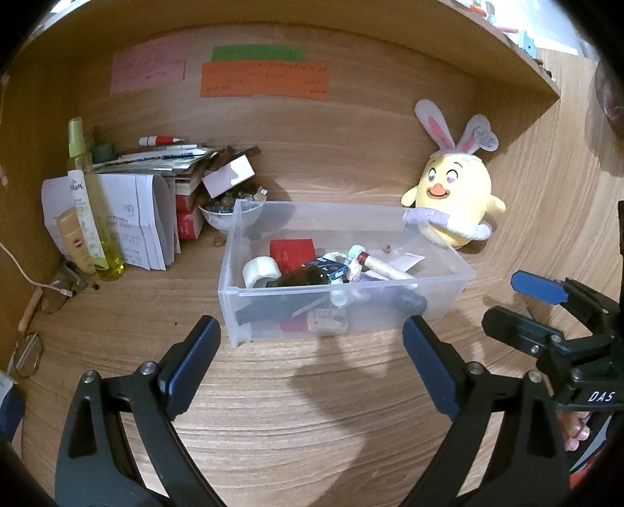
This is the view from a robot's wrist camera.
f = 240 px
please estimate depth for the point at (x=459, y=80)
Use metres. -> About 0.325 metres.
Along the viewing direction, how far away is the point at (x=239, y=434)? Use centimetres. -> It's about 14.2 centimetres away.
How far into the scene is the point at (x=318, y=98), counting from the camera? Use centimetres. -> 33.6 centimetres or so.
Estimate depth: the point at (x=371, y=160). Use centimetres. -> Depth: 41.8 centimetres.
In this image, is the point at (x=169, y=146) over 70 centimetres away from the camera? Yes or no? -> no
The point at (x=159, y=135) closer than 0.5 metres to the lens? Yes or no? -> yes
